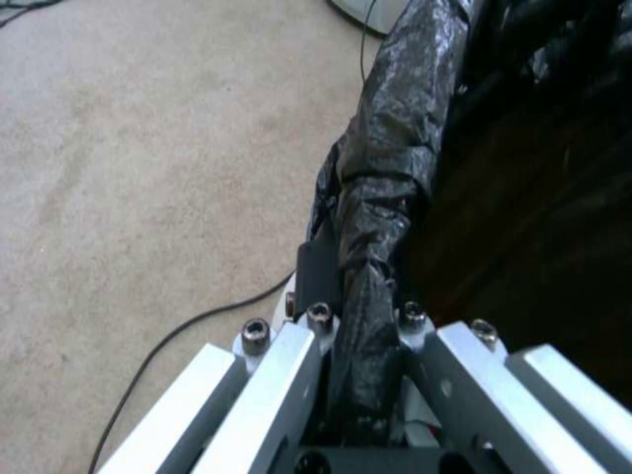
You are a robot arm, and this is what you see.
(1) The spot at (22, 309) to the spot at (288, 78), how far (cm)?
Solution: 71.2 cm
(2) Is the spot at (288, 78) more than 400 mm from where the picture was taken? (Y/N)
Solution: Y
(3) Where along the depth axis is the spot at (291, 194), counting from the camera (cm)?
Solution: 71.8 cm
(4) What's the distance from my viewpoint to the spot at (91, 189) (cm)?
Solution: 66.9 cm
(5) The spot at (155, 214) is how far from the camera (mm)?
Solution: 655 mm
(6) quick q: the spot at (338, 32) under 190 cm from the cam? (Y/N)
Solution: Y
